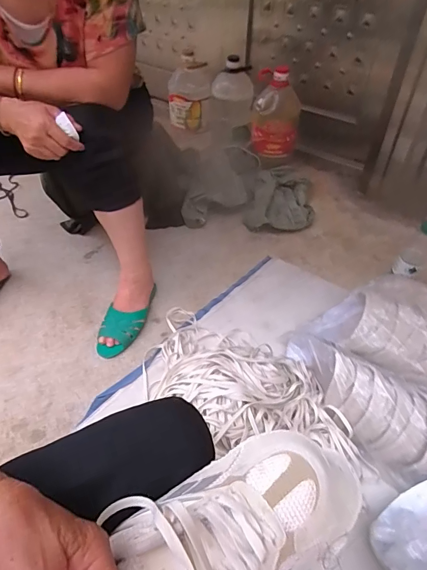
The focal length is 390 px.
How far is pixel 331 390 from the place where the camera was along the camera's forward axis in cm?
71.6

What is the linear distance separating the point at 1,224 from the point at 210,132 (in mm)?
807

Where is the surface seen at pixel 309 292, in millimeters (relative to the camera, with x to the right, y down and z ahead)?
(252, 19, 1031)

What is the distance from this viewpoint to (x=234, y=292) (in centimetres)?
105.5

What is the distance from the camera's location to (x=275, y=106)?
1271mm

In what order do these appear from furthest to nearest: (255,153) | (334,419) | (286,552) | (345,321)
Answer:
(255,153) > (345,321) > (334,419) > (286,552)

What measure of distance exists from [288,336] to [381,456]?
0.961ft

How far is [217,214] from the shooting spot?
121.6 centimetres

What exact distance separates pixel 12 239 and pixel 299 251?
0.863m

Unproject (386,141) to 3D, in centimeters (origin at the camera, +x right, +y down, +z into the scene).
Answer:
(57.8, -47.7, 131.1)

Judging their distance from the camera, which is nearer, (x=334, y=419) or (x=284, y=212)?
(x=334, y=419)

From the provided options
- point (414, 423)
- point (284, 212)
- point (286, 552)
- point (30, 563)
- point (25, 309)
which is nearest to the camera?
point (30, 563)

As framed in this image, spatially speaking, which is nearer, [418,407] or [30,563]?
[30,563]

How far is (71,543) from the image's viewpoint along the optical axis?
23.2 centimetres

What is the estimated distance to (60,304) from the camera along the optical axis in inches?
39.95

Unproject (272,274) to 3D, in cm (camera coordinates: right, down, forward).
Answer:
(16.5, -2.9, 109.4)

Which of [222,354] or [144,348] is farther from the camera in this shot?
[144,348]

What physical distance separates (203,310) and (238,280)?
0.478 ft

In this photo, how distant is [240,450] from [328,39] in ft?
4.543

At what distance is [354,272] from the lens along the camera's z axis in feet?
3.548

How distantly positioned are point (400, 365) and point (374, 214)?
0.748m

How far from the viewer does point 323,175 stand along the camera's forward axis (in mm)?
1439

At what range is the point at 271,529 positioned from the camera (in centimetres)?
30.4
